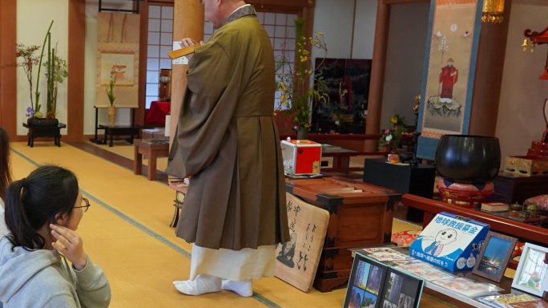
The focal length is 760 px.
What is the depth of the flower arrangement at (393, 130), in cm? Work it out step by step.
Endpoints: (399, 115), (387, 150)
True span ≈ 38.7 cm
Apparent span = √((399 − 387)² + (150 − 115)²) = 37 px
Depth = focal length × true span / apparent span = 760 × 38.7 / 37 = 794.9 cm
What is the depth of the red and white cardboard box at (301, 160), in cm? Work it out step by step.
Endpoints: (281, 155), (321, 155)
True span ≈ 24.7 cm
Apparent span = 321 − 281 = 40 px
Depth = focal length × true span / apparent span = 760 × 24.7 / 40 = 469.3 cm
